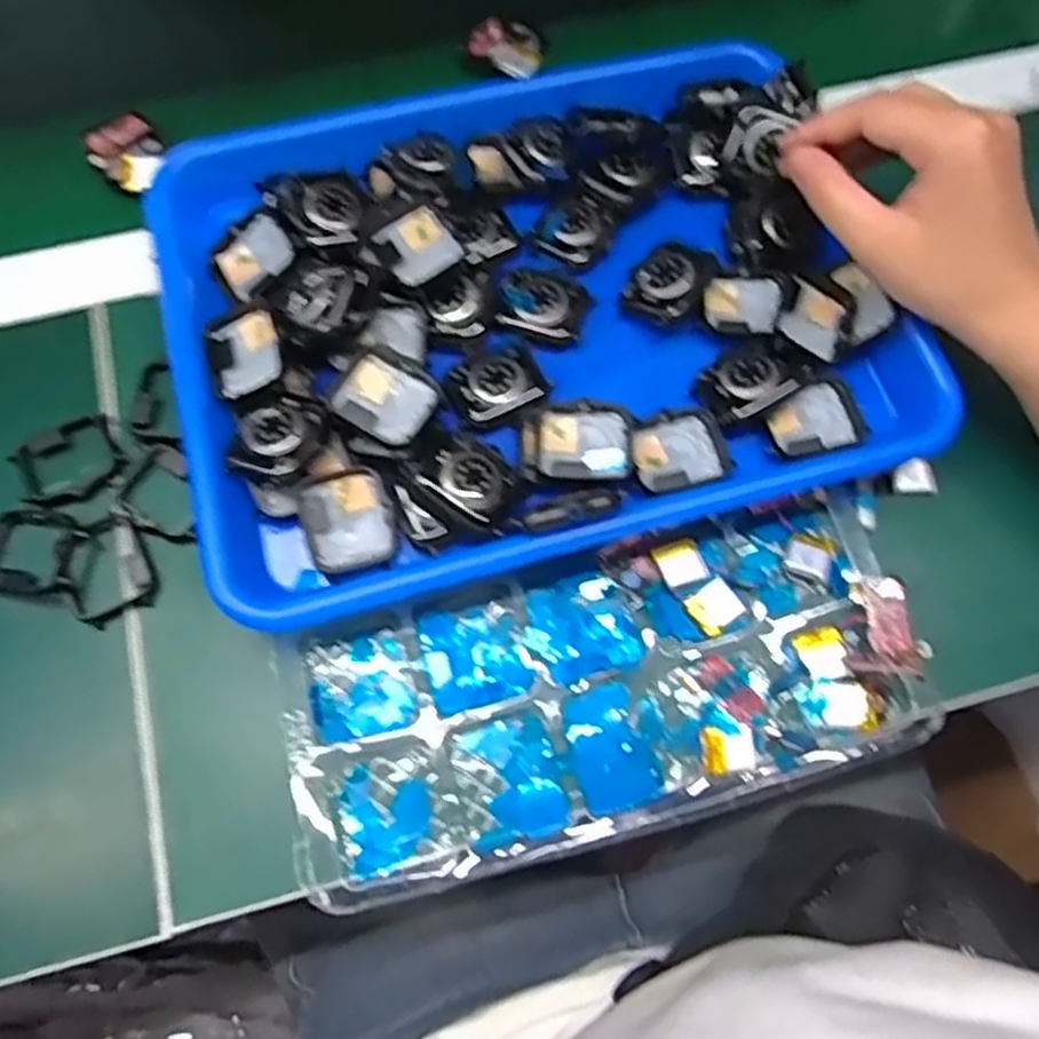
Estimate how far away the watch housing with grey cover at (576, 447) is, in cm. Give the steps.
Endpoints: (520, 442), (630, 442)
Actual size ≈ 4.8 cm
Size in the image = 630 - 520 = 110 px
Focal length ≈ 830 px
Depth = focal length · actual size / size in the image = 830 · 4.8 / 110 = 36.2 cm
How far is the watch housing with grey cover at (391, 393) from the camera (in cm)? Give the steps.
Endpoints: (342, 374), (426, 424)
Actual size ≈ 4.3 cm
Size in the image = √((426 - 342)² + (424 - 374)²) = 98 px
Depth = focal length · actual size / size in the image = 830 · 4.3 / 98 = 36.4 cm
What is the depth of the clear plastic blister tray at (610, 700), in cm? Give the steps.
Endpoints: (292, 785), (907, 611)
Actual size ≈ 26.8 cm
Size in the image = √((907 - 292)² + (785 - 611)²) = 639 px
Depth = focal length · actual size / size in the image = 830 · 26.8 / 639 = 34.8 cm
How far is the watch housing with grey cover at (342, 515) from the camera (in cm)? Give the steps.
Endpoints: (335, 474), (366, 569)
Actual size ≈ 4.3 cm
Size in the image = √((366 - 335)² + (569 - 474)²) = 100 px
Depth = focal length · actual size / size in the image = 830 · 4.3 / 100 = 35.7 cm
